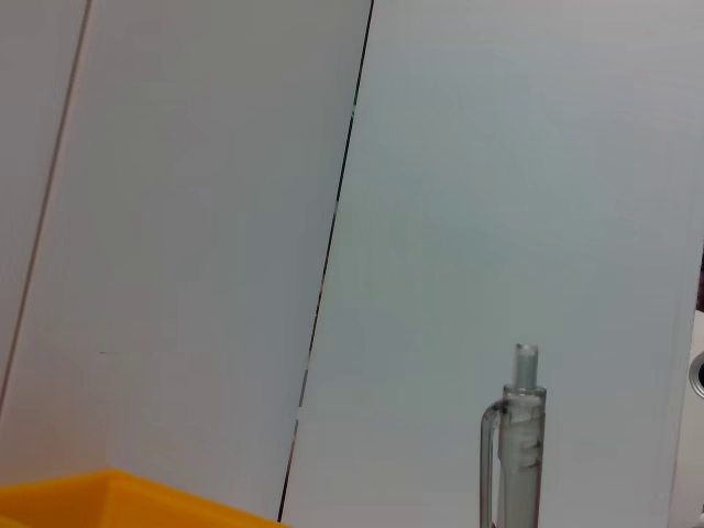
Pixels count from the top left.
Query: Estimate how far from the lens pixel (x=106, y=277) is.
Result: 48.8 cm
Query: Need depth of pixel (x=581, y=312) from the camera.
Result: 69.5 cm
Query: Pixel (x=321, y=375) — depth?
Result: 77.8 cm
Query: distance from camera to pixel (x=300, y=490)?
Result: 77.3 cm
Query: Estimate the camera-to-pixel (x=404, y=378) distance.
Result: 74.7 cm
